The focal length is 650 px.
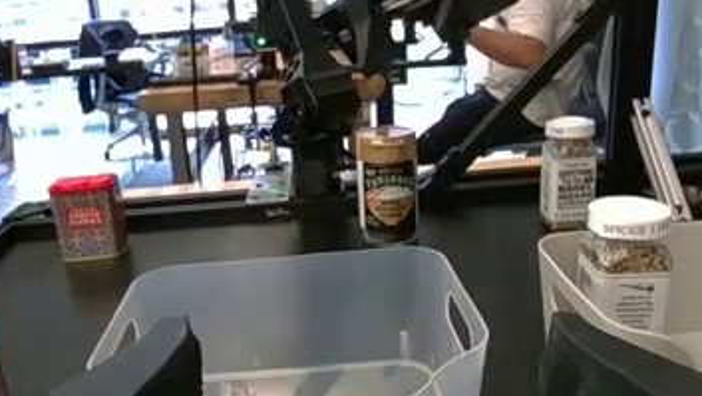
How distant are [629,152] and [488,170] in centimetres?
16.7

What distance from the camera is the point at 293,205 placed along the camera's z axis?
0.749 metres

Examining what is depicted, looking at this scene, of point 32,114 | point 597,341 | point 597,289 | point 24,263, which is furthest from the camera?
point 32,114

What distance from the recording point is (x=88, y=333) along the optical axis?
1.666 ft

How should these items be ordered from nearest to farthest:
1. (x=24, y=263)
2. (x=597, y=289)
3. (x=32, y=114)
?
1. (x=597, y=289)
2. (x=24, y=263)
3. (x=32, y=114)

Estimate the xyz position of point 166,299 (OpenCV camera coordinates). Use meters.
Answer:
(-0.123, 0.067, 0.417)

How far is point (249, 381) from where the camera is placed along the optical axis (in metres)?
0.431

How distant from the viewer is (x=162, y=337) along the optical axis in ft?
0.302

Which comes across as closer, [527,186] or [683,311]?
[683,311]

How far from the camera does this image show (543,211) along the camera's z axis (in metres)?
0.699

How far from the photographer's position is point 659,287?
0.377 meters

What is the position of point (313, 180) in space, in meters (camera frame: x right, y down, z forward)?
(-0.045, -0.020, 0.750)

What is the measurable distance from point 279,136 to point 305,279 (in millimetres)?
336

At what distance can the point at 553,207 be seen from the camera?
68.5 cm

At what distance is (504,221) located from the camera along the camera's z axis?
2.334ft

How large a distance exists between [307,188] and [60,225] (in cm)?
27.4

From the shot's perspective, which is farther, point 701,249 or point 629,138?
point 629,138

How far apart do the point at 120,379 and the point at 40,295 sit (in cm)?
57.4

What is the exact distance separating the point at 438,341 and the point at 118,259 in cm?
38.2

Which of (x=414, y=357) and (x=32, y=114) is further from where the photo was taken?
(x=32, y=114)

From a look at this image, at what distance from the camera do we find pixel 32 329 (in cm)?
52.1

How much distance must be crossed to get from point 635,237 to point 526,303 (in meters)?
0.174

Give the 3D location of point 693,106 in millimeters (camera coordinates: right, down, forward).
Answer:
(1372, -363, 2707)
